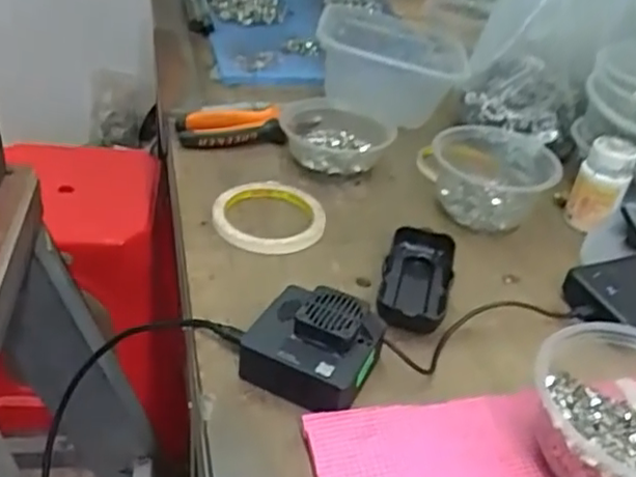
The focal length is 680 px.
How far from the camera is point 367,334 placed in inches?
17.45

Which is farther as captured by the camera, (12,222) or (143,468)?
(143,468)

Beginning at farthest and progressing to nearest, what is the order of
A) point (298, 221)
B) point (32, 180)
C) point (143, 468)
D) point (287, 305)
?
point (143, 468)
point (32, 180)
point (298, 221)
point (287, 305)

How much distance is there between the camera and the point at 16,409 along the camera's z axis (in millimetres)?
1073

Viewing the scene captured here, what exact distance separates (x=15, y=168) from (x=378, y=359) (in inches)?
17.30

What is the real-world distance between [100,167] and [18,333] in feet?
1.276

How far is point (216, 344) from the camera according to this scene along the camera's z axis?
1.542 ft

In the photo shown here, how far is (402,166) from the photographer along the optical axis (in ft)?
2.248

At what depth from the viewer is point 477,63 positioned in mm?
758

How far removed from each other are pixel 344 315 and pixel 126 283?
64.9 cm

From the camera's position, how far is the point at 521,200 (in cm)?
64.2

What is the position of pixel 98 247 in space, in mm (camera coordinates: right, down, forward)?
(-315, 13, 968)

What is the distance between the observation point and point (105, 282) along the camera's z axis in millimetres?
1016

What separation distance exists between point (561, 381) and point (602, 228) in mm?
258

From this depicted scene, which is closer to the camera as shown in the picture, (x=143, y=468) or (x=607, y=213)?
(x=607, y=213)

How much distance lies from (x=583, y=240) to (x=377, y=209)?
189 mm

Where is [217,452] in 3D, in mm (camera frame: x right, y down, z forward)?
(-60, 127, 402)

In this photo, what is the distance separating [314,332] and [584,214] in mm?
326

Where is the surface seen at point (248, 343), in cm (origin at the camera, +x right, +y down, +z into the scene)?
(-4.5, 6.8, 43.8)

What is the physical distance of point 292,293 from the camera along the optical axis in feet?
1.524

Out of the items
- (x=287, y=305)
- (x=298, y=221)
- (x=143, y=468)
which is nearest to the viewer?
(x=287, y=305)

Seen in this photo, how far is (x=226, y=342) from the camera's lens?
1.537ft
